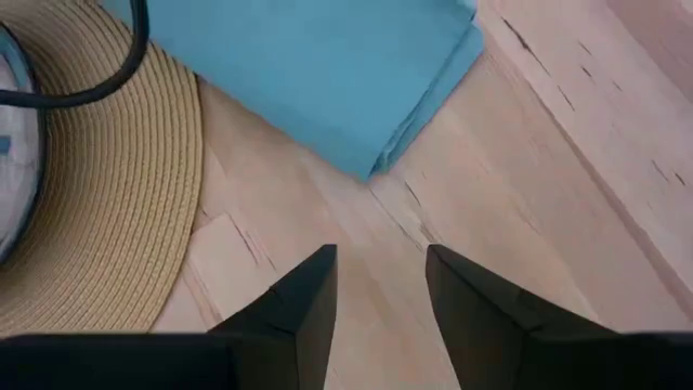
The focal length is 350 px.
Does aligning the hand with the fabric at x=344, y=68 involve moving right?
no

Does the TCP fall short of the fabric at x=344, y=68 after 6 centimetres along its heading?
yes

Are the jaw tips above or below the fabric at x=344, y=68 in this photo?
below

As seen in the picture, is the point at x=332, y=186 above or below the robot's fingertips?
above

